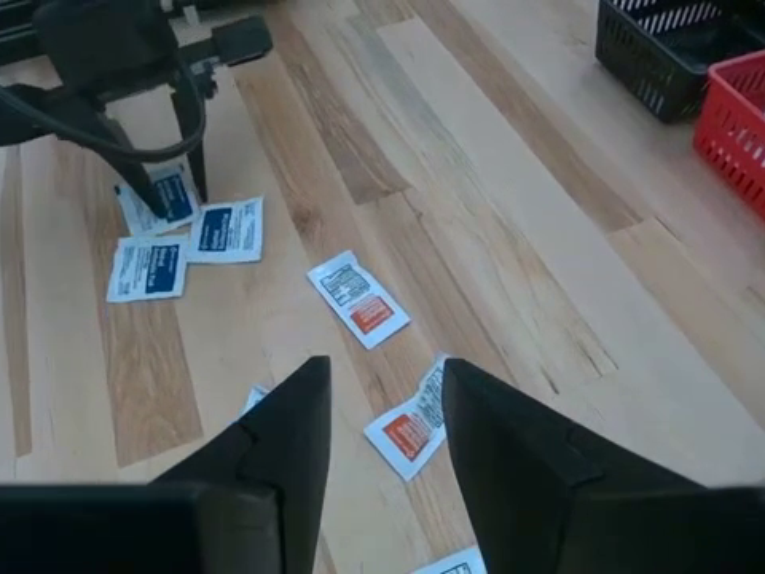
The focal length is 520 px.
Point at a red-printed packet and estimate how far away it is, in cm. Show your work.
Location: (367, 310)
Opposite edges: (339, 314), (376, 282)
Span in pixels = √((376 - 339)² + (314 - 282)²) = 49 px
Actual span ≈ 3.0 cm
Distance from the camera = focal length × actual span / span in pixels = 520 × 3.0 / 49 = 31.8 cm
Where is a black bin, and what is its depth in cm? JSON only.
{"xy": [636, 39], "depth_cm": 34.9}
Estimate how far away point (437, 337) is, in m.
0.292
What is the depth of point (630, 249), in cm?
31.3
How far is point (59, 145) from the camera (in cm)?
40.4
